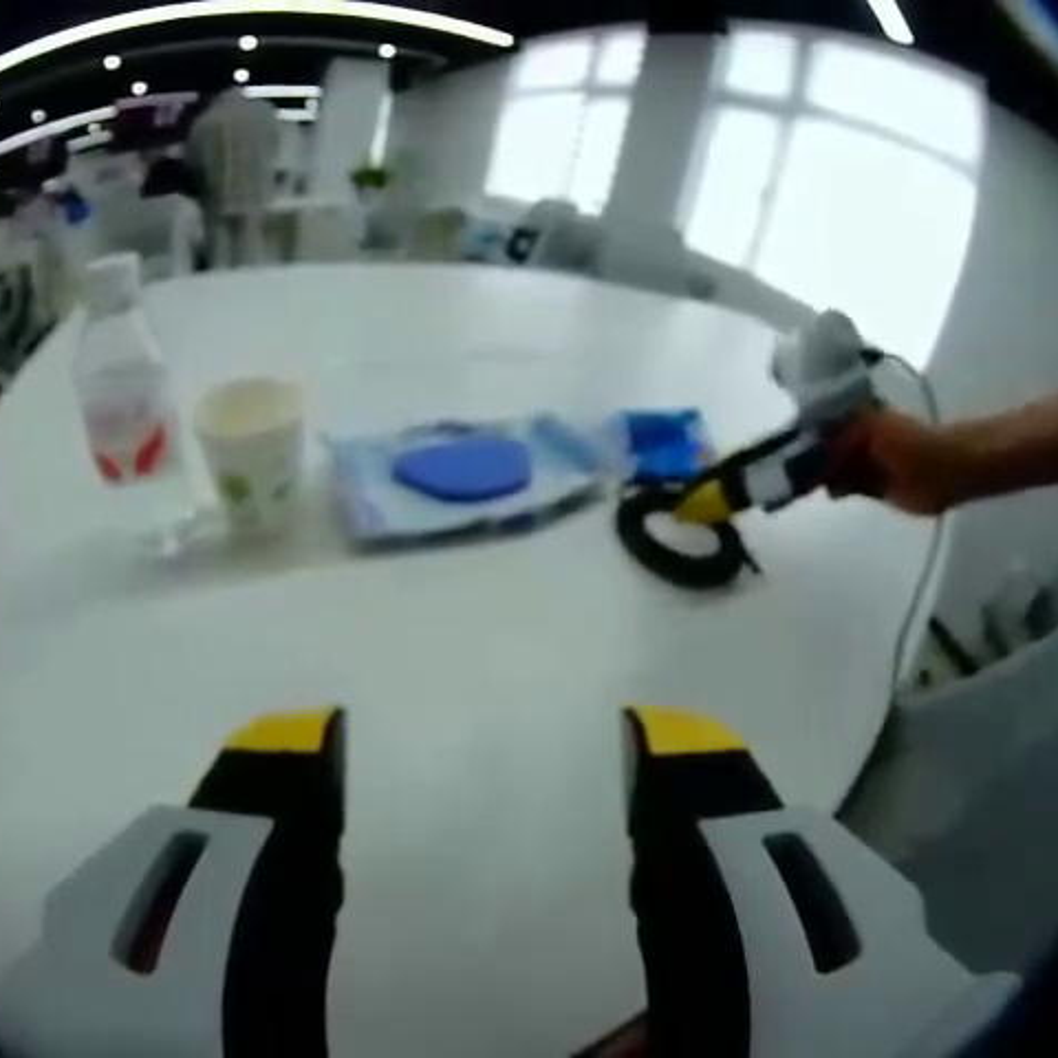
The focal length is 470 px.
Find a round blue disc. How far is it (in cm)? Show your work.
Location: (468, 468)
Endpoints: (393, 469), (530, 469)
Span in the image = 530 - 393 = 137 px
True span ≈ 9.8 cm
Depth = focal length × true span / span in the image = 470 × 9.8 / 137 = 33.6 cm
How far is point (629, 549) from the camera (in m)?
0.31
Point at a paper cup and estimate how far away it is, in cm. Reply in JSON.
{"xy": [252, 417], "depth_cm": 23.5}
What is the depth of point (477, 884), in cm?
14.1
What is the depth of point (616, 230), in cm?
130.5
